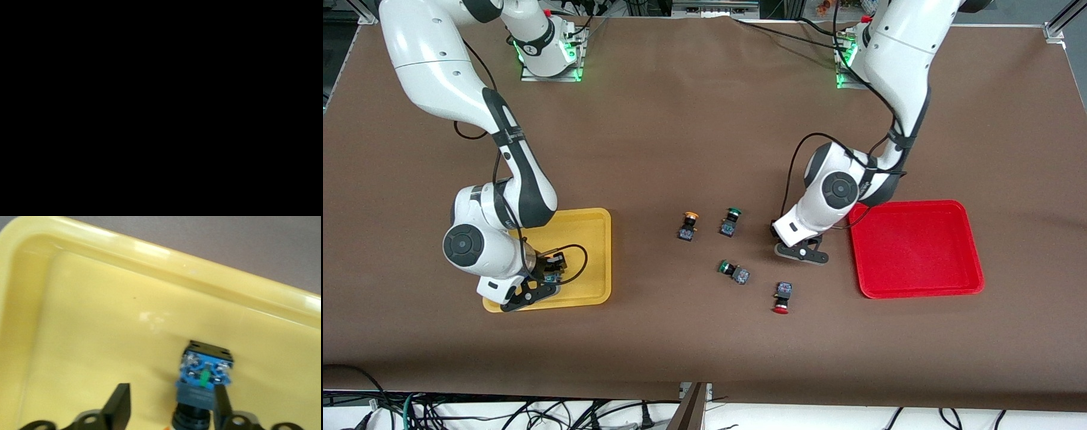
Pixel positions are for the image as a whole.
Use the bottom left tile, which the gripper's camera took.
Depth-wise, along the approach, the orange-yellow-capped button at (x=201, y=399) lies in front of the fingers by 12 mm.
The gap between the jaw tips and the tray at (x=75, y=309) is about 104 mm.
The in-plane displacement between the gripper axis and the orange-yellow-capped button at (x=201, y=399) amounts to 19 mm right and 8 mm down.
